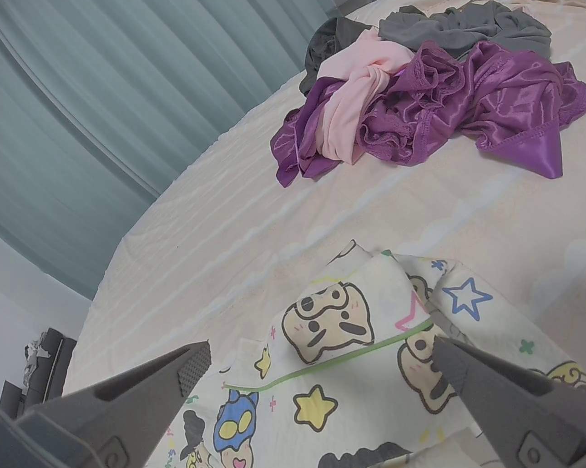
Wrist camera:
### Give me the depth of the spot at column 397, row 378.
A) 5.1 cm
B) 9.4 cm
B) 9.4 cm

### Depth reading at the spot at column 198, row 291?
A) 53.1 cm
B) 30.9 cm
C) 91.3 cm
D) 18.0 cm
B) 30.9 cm

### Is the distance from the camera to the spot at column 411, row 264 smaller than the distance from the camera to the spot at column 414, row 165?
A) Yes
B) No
A) Yes

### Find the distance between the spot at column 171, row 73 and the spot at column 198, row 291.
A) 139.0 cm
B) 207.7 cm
A) 139.0 cm

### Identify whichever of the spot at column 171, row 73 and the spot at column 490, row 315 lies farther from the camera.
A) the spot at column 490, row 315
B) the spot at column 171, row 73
B) the spot at column 171, row 73

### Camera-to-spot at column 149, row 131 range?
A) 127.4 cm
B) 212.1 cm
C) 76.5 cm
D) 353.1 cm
A) 127.4 cm

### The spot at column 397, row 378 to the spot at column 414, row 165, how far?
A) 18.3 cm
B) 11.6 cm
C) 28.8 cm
A) 18.3 cm

